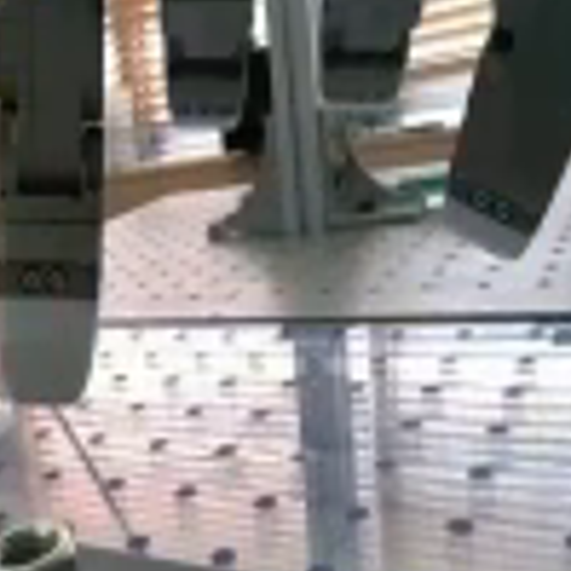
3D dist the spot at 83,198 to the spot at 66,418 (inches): 6.1
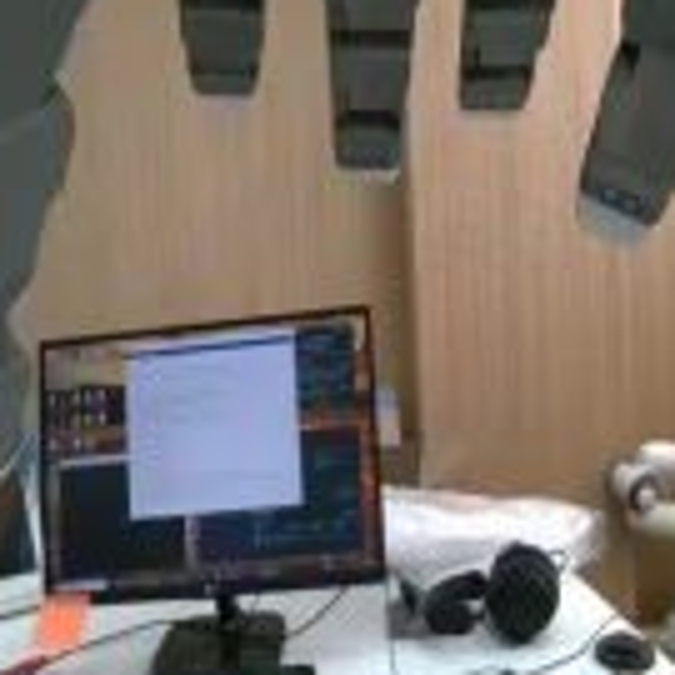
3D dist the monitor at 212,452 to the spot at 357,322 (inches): 10.7
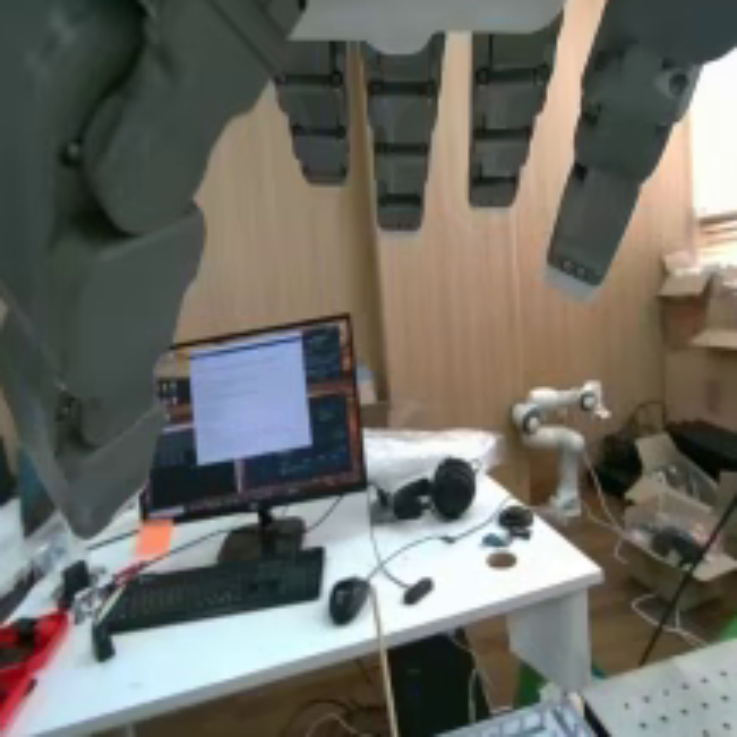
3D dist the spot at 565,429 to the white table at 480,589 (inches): 77.0
